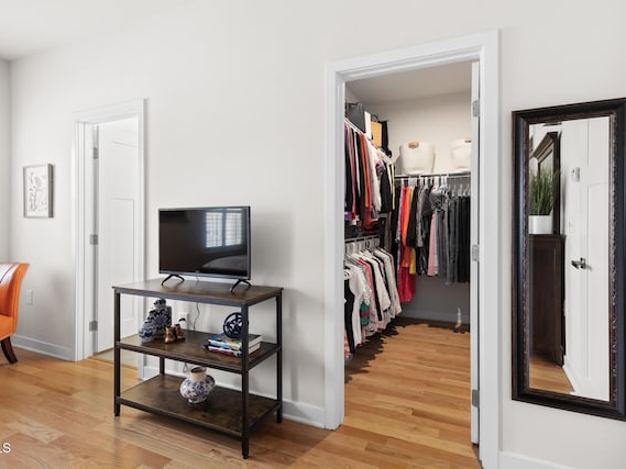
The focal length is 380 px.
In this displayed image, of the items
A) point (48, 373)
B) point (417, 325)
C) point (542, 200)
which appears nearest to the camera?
point (542, 200)

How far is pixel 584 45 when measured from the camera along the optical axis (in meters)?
1.59

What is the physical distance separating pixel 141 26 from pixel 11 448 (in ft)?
9.27

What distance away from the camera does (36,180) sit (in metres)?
3.57

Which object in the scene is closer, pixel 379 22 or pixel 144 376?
pixel 379 22

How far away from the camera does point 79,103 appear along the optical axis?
3.26m

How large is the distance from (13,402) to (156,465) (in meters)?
1.38

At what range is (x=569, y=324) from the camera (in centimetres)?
166

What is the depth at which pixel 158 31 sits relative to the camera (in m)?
2.78

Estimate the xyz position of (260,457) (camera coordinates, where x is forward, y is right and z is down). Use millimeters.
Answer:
(1912, -265, 1128)

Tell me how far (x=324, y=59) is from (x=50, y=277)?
123 inches

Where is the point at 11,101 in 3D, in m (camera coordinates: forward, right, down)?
(3.74, -2.90, -1.28)

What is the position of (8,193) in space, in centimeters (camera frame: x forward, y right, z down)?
(376, -295, -39)

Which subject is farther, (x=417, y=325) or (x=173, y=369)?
(x=417, y=325)

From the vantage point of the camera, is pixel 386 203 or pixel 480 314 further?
pixel 386 203

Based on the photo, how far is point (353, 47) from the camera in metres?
2.10

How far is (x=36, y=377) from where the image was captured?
2972 millimetres

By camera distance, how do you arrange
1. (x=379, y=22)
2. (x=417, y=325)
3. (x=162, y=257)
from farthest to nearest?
(x=417, y=325) → (x=162, y=257) → (x=379, y=22)

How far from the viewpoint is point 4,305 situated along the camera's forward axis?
313cm

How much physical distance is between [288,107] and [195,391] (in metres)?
1.75

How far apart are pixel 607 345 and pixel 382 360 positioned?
1.88 metres

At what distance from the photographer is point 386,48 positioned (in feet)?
6.61

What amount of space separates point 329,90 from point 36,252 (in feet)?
10.4
